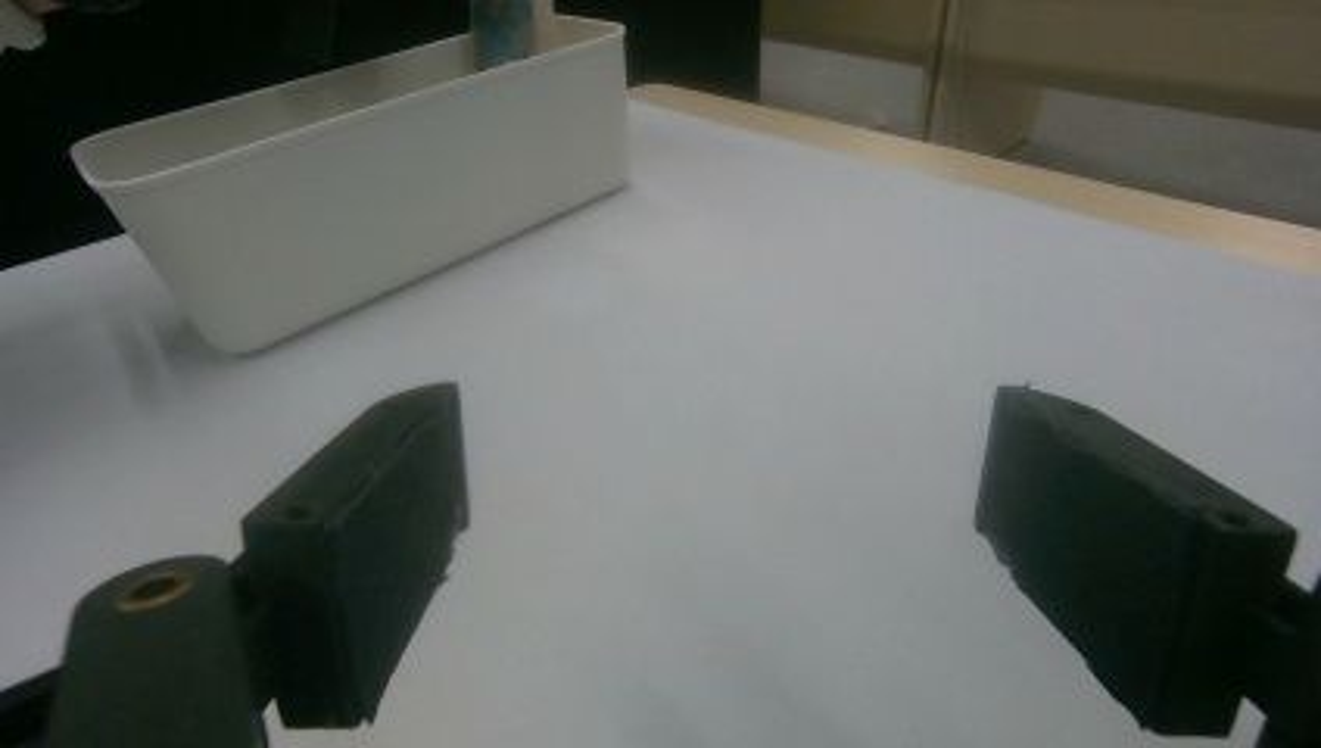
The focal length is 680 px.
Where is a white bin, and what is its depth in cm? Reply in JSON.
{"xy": [309, 191], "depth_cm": 31.4}
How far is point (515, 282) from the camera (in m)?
0.366
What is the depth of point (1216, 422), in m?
0.242
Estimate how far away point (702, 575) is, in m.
0.214
